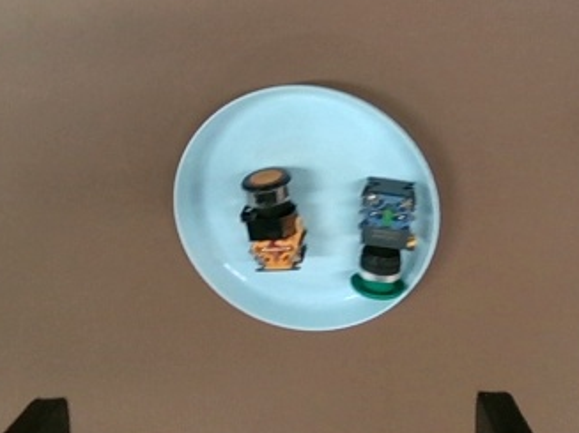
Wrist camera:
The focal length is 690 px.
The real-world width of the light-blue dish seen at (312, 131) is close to 7.2 in.
